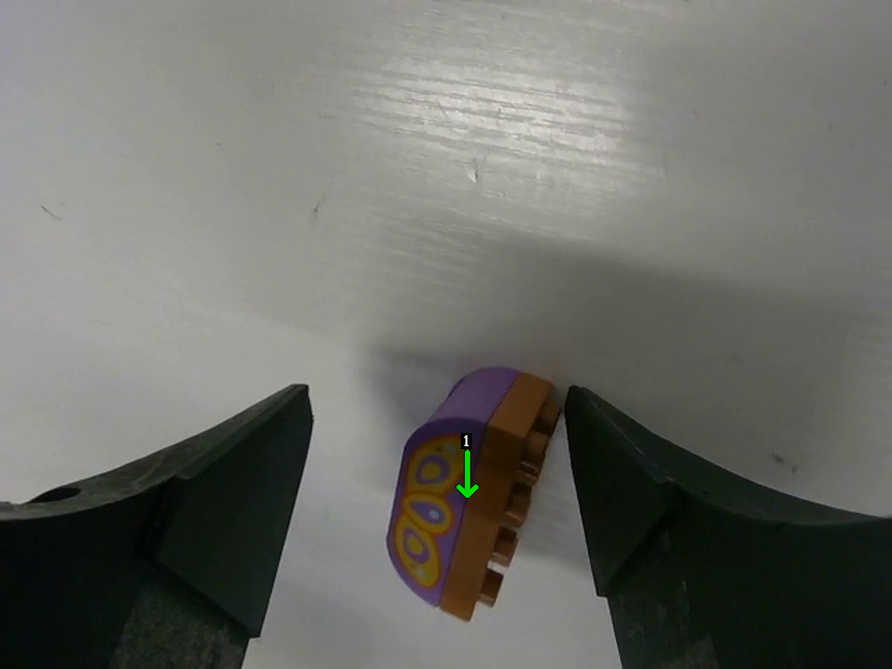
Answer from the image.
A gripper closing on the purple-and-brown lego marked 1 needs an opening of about 3.3 centimetres.
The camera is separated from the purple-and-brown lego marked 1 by 13.1 centimetres.
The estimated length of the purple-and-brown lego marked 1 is 6.6 centimetres.
